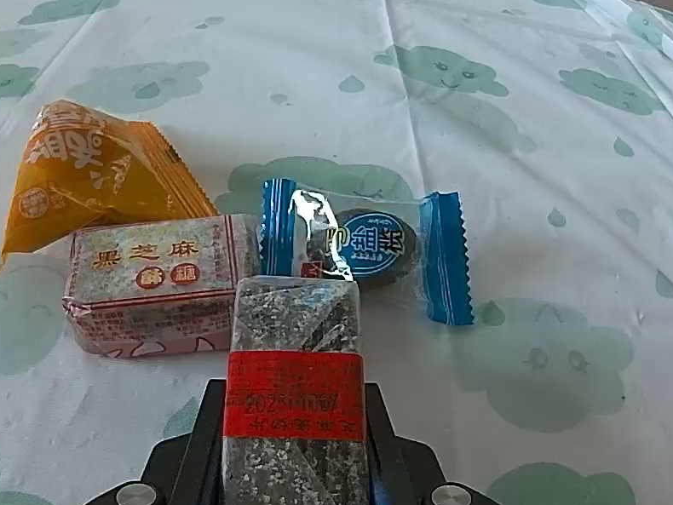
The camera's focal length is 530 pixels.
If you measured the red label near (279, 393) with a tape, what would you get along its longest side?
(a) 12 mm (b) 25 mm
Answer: b
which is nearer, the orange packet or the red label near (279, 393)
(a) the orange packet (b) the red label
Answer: b
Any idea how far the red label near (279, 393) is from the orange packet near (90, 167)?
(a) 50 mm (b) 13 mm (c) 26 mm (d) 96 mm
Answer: d
